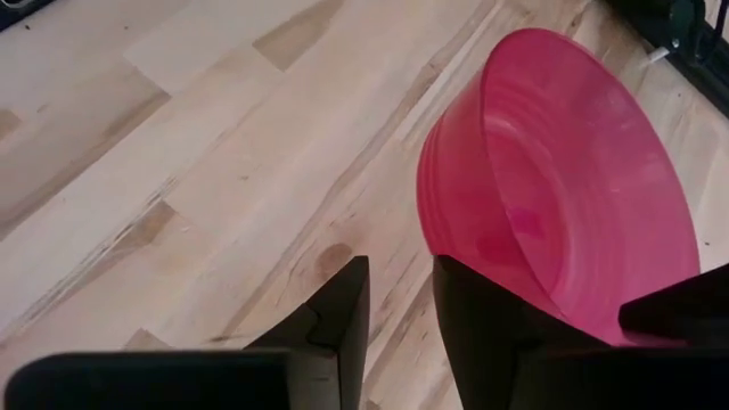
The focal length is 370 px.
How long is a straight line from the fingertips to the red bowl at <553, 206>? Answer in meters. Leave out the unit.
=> 0.10
